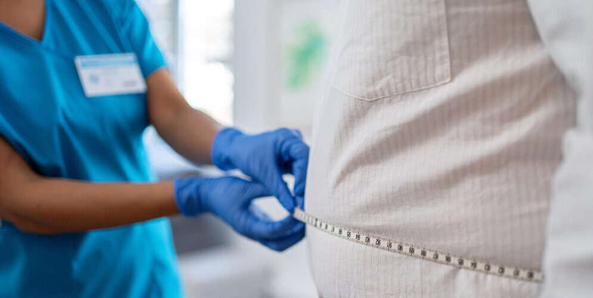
Operator: How far do you reckon the blue nitrile glove at (236,209) is from the white name badge at (109,74)?
(a) 56 mm
(b) 117 mm
(c) 27 mm
(d) 245 mm
Robot: (d) 245 mm
Operator: Give me the longest visible dimension of the white name badge.
(a) 34 mm
(b) 146 mm
(c) 89 mm
(d) 55 mm
Robot: (c) 89 mm
Operator: Depth estimate for the white measuring tape, please.
(a) 305 mm
(b) 1405 mm
(c) 142 mm
(d) 655 mm
Robot: (d) 655 mm
